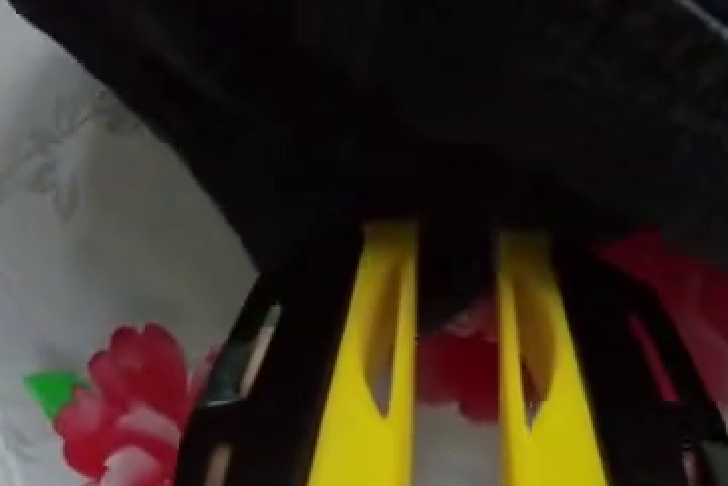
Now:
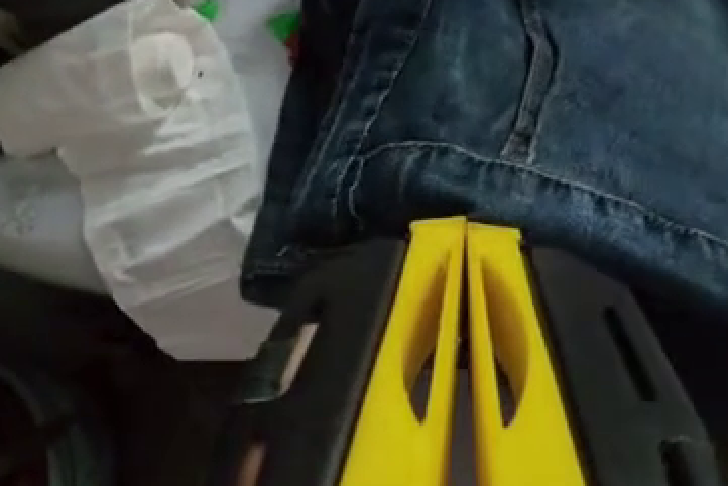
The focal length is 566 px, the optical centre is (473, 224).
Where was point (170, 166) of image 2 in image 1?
out of view
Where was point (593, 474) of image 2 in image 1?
on the gripper
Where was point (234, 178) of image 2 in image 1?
out of view
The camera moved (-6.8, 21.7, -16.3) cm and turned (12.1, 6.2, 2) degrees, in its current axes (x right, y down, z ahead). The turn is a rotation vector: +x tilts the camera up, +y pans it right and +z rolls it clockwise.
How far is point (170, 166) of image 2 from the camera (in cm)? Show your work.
Match in image 1: out of view, so can't triangulate
Estimated depth ≈ 27.3 cm
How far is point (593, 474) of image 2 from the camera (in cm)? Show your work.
Match in image 1: it moves with the camera, so can't triangulate
Estimated depth ≈ 7.1 cm
